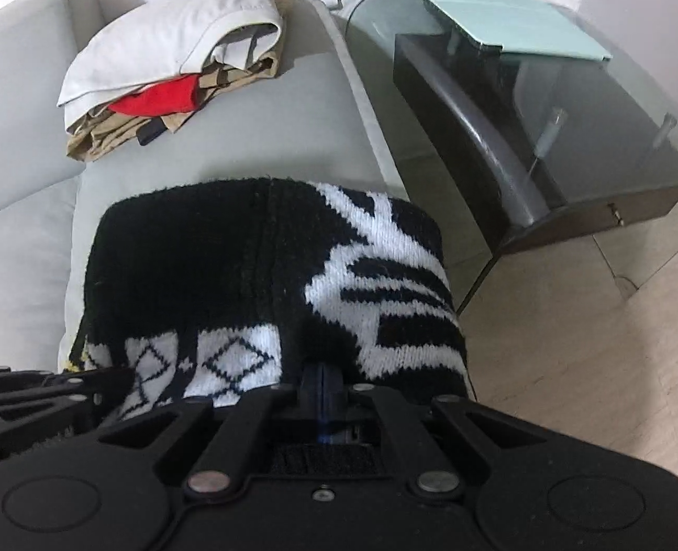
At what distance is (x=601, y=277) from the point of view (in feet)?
2.301

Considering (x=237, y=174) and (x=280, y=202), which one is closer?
(x=280, y=202)

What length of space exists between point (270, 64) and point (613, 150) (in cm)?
36.1

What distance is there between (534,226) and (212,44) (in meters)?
0.303

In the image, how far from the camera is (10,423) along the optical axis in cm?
8.1

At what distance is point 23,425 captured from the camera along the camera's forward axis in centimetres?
8.3

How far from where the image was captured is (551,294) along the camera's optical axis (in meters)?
0.685

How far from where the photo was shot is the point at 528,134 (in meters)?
0.338

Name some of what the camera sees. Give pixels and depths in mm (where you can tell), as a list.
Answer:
- glass side table (632,136)
- pale grey sofa (3,89)
- light wood floor (604,362): 620 mm

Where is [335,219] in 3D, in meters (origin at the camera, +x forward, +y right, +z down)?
(0.160, -0.001, -0.023)

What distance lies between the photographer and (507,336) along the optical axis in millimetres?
650

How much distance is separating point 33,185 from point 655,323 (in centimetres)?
115.5

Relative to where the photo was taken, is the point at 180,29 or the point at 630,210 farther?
the point at 630,210

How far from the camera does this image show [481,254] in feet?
2.347

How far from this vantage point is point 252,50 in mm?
271

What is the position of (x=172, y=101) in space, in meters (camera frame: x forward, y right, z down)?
(0.282, -0.138, -0.146)

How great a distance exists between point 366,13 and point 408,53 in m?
0.124

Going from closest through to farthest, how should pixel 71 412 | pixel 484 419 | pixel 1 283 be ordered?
pixel 484 419
pixel 71 412
pixel 1 283
